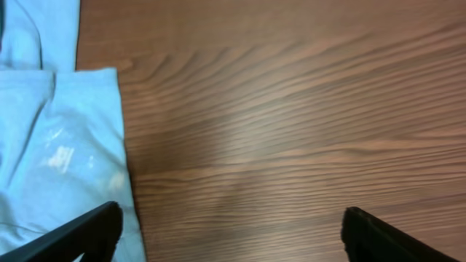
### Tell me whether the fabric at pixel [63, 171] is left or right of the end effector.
Left

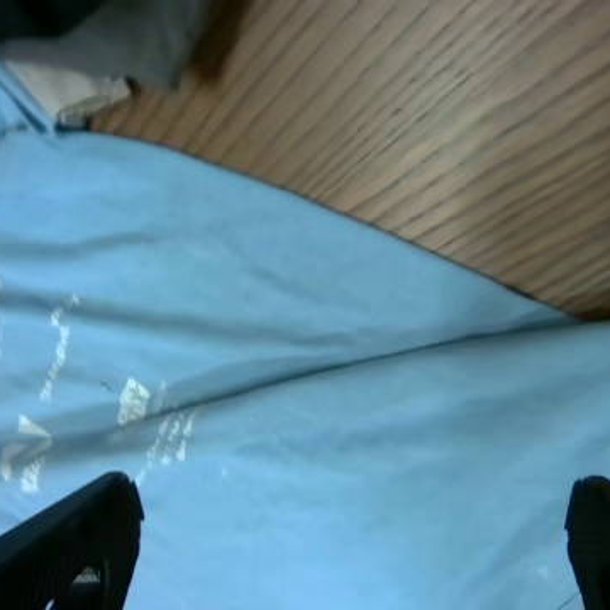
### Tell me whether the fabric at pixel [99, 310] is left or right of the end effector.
Left

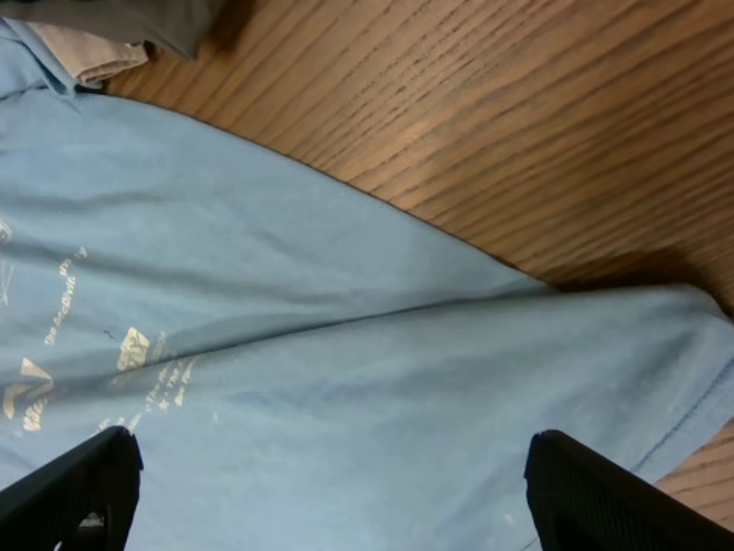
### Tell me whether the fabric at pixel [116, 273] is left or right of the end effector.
Left

